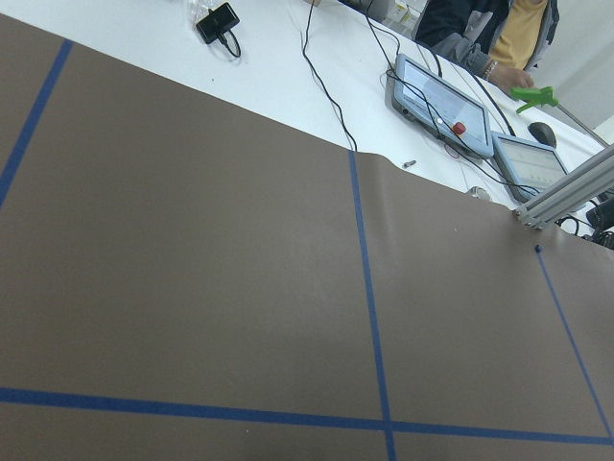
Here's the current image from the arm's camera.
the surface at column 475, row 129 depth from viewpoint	44.5 inches.
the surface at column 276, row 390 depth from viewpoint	16.8 inches.
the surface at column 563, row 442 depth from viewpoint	23.2 inches.
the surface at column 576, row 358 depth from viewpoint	27.7 inches.
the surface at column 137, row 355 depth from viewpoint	14.9 inches.
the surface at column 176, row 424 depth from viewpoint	14.5 inches.
